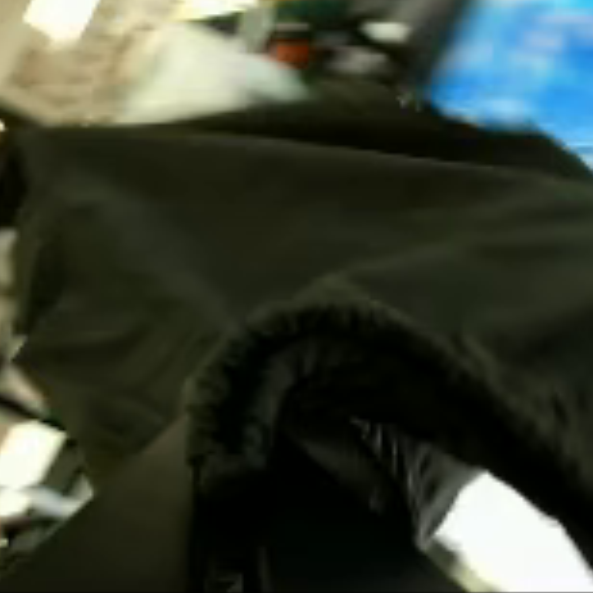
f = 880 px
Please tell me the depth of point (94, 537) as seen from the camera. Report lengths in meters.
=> Its depth is about 0.109 m.
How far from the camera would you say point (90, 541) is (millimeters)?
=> I'd estimate 108 mm.
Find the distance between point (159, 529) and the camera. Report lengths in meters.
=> The depth is 0.114 m.
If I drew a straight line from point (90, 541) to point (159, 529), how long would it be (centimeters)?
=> I get 1.0 cm.
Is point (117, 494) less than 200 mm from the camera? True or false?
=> True
